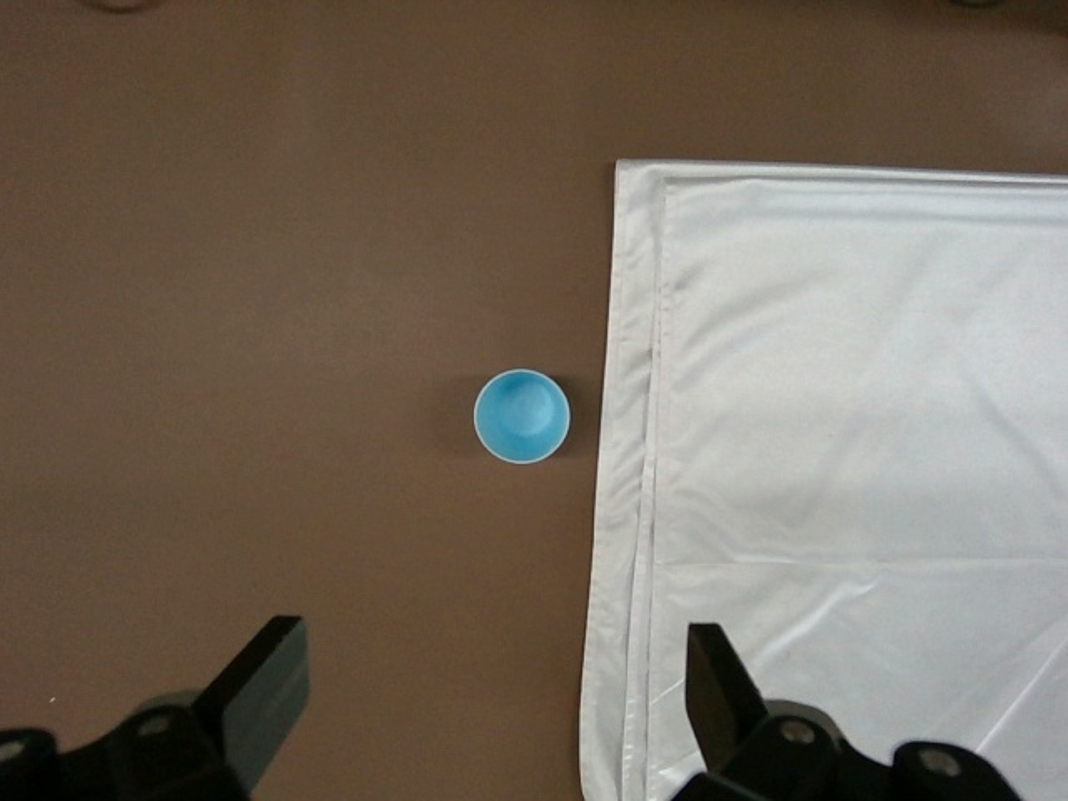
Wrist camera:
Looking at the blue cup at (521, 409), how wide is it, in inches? Best guess: 3.3 in.
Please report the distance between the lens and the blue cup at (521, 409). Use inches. Estimated at 23.5 in.
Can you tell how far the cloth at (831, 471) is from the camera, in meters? About 0.600 m from the camera.
